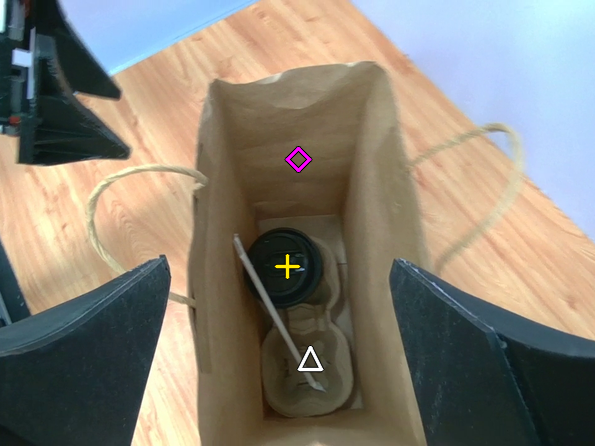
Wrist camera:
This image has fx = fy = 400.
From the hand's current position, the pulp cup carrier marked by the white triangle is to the right.
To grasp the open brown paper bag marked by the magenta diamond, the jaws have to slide right.
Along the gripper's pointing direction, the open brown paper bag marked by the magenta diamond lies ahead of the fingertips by 23.2 cm.
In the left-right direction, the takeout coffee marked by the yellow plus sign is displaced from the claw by 0.8 cm right.
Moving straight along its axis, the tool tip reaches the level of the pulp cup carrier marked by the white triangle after 9.4 cm.
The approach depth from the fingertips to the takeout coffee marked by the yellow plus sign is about 16.2 cm.
